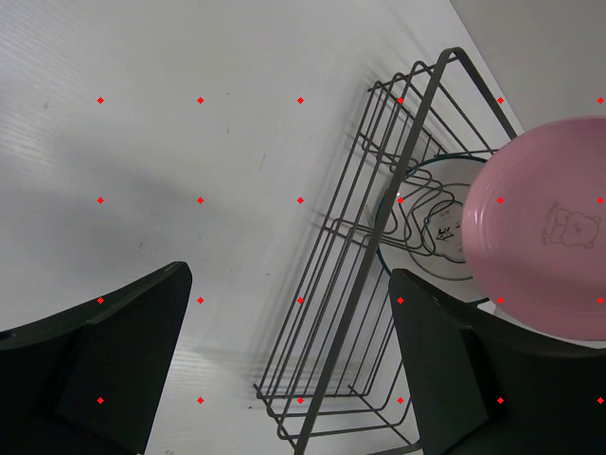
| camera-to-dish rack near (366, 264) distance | 12.5 in |
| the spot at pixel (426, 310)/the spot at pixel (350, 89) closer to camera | the spot at pixel (426, 310) |
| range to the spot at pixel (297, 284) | 16.5 in |
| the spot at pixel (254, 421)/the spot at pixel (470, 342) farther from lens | the spot at pixel (254, 421) |
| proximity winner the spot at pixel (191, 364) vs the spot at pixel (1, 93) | the spot at pixel (1, 93) |
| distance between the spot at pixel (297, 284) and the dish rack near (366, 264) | 4.8 in |
